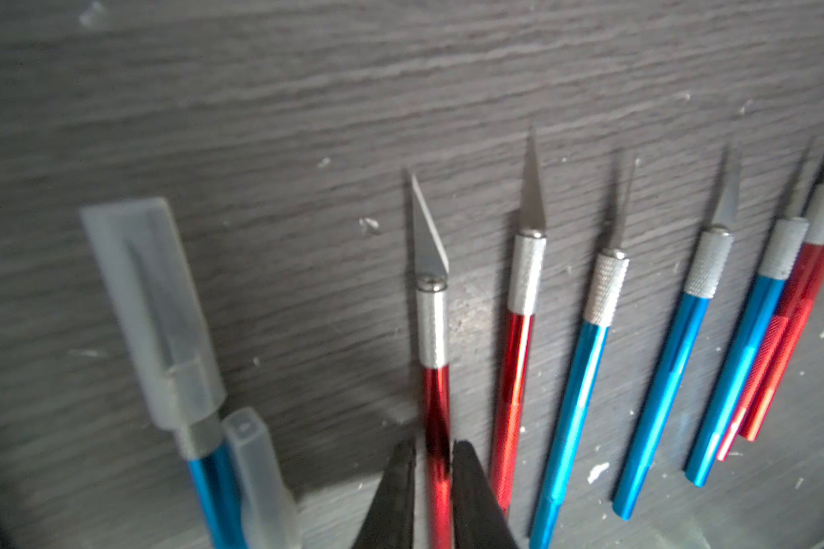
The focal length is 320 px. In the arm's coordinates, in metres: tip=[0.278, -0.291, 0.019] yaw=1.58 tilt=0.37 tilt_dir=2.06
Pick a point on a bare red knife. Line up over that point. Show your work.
Bare red knife: at (432, 322)
Spot straight below the gripper: (426, 463)
Gap right in the picture ≈ 0.000 m
Gap up in the picture ≈ 0.044 m
Picture right, in the arm's axes = (cos(yaw), sin(yaw)) = (cos(1.58), sin(1.58)) = (-0.009, 1.000)
Picture up, in the arm's axes = (-sin(yaw), cos(yaw)) = (-1.000, -0.009)
Move = gap right * picture right + gap up * picture up = 0.000 * (-0.009, 1.000) + 0.044 * (-1.000, -0.009) = (-0.044, 0.000) m
New position = tip + move = (0.278, -0.291) + (-0.044, 0.000) = (0.234, -0.291) m
Length of the move = sqrt((-0.044)^2 + 0.000^2) = 0.044 m
Lined up before the move (within 0.02 m)? 0.044 >= 0.02, so no
